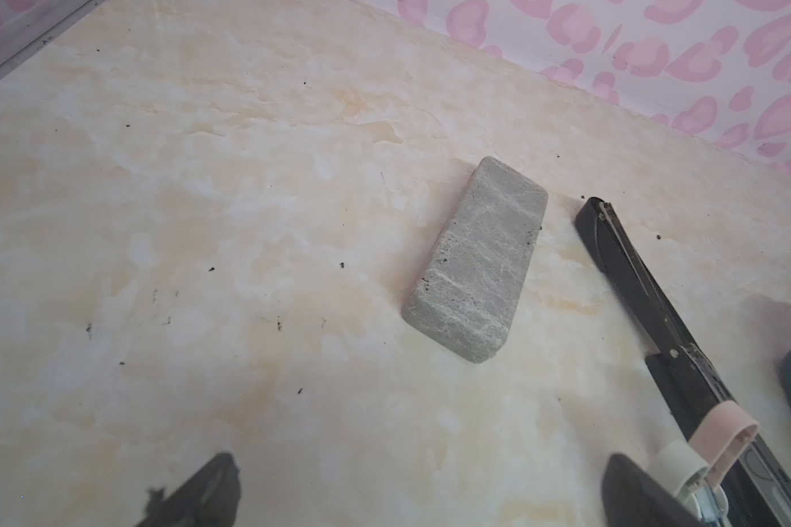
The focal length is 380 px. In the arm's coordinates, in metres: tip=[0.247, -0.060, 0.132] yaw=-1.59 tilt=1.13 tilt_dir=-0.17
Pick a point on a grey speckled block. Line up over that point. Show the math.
Grey speckled block: pixel (462, 299)
Going straight down, the gripper lands at: (334, 521)
Gap right in the picture ≈ 0.061 m
Gap up in the picture ≈ 0.108 m
Picture right, in the arm's axes = (cos(yaw), sin(yaw)) = (cos(-1.59), sin(-1.59)) = (-0.019, -1.000)
Picture up, in the arm's axes = (-sin(yaw), cos(yaw)) = (1.000, -0.019)
Move = gap right × picture right + gap up × picture up = 0.061 × (-0.019, -1.000) + 0.108 × (1.000, -0.019) = (0.107, -0.063) m
Target = tip + move = (0.247, -0.060) + (0.107, -0.063) = (0.354, -0.123) m
Distance to move = √(0.107² + (-0.063)²) = 0.124 m
Lined up already (within 0.02 m)? 0.124 ≥ 0.02, so no
